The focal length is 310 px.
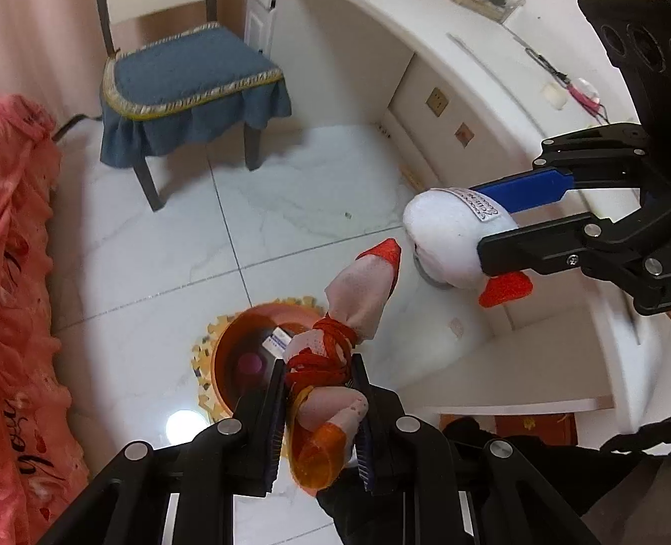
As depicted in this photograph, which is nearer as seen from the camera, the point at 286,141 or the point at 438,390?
the point at 438,390

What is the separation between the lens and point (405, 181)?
1.153m

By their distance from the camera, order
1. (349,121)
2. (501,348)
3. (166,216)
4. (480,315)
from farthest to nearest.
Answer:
(349,121) > (480,315) > (166,216) > (501,348)

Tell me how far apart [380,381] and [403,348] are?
125 mm

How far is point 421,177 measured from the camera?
3.781 feet

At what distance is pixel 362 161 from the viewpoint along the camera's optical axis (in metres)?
1.134

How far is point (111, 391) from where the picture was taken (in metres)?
0.622

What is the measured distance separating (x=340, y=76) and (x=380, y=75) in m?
0.169

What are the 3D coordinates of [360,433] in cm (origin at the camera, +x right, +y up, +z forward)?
(0.8, -4.5, 7.8)

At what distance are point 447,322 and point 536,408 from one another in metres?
0.659

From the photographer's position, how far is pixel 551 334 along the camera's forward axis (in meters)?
0.619

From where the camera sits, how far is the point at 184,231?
0.855 metres

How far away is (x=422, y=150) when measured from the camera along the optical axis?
1118mm

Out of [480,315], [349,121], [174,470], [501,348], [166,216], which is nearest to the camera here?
[174,470]

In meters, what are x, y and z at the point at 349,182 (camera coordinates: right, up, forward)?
(0.053, 0.324, 1.076)

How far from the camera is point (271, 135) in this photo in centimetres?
108.3

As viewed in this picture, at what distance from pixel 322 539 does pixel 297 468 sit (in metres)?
0.862

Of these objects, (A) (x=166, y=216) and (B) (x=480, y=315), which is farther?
(B) (x=480, y=315)

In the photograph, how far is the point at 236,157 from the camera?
3.300ft

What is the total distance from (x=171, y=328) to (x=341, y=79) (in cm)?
99.7

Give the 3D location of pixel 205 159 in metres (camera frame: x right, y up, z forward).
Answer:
(-0.454, 0.411, 0.972)

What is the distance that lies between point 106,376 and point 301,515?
0.657 meters

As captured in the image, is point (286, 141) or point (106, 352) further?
point (286, 141)
